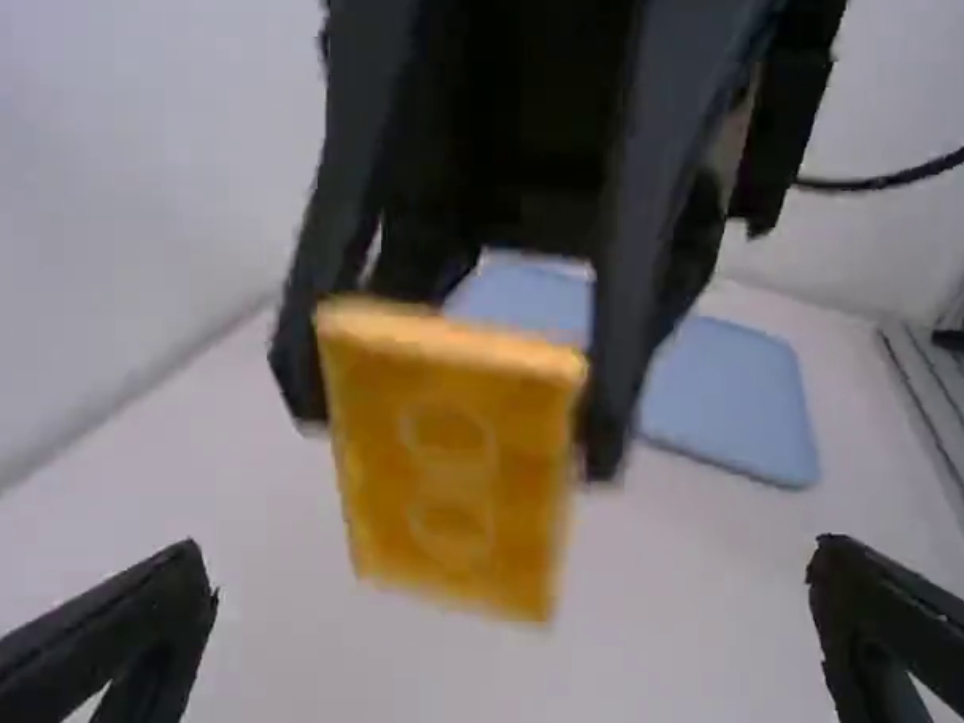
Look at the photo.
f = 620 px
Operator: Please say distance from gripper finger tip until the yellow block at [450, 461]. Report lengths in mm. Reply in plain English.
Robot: The gap from the gripper tips to the yellow block at [450, 461] is around 28mm.
